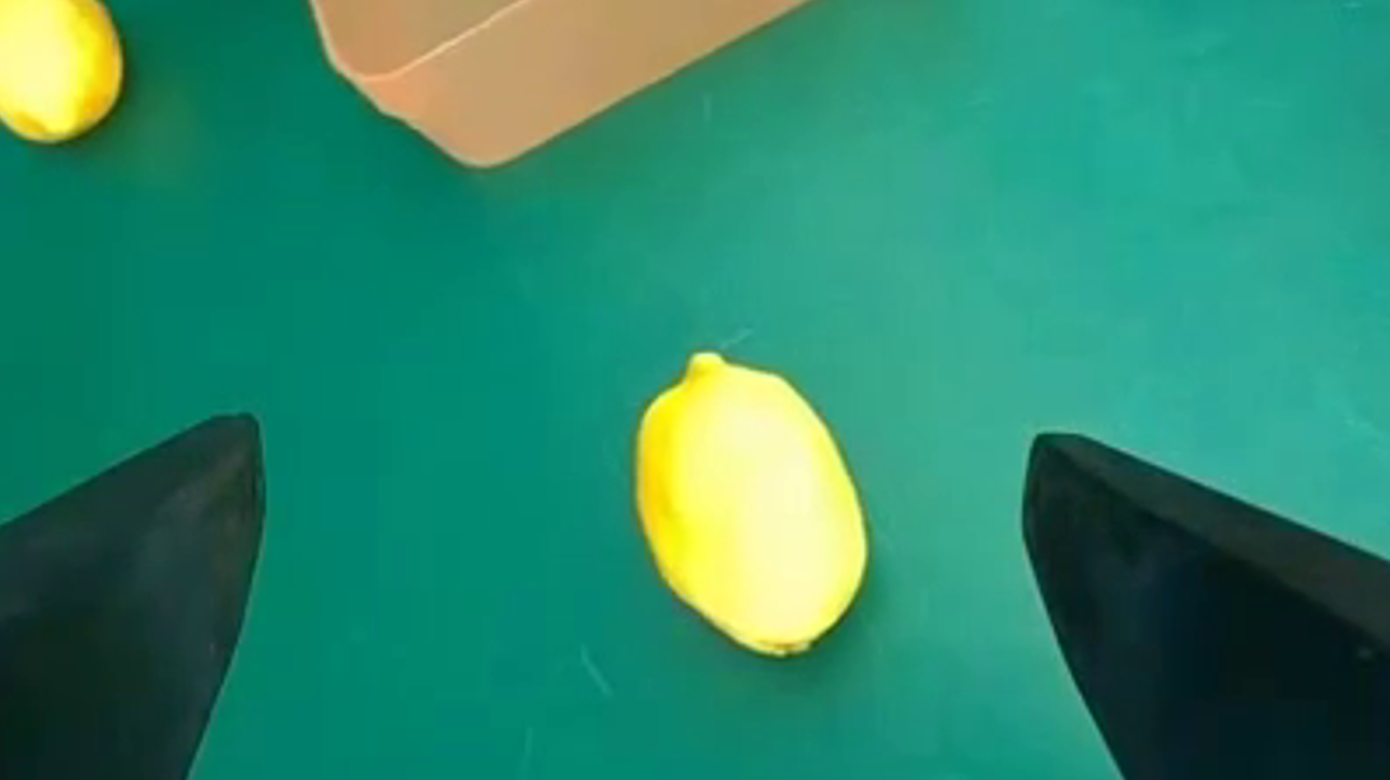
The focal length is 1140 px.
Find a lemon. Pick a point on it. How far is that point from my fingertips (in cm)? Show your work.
Where the fingertips would meet: at (662, 466), depth ≈ 10.9 cm
Lemon: at (751, 522), depth ≈ 24.6 cm
Forward = object depth - fingertip depth = 24.6 - 10.9 = 13.7 cm
Right of the fingertips ≈ 3.3 cm
Down from the fingertips ≈ 3.6 cm
Distance = sqrt(forward^2 + right^2 + down^2) = sqrt(13.7^2 + 3.3^2 + 3.6^2) = 14.5 cm
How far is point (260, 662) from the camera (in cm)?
31.9
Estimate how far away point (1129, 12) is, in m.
0.305
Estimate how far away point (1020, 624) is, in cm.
25.6
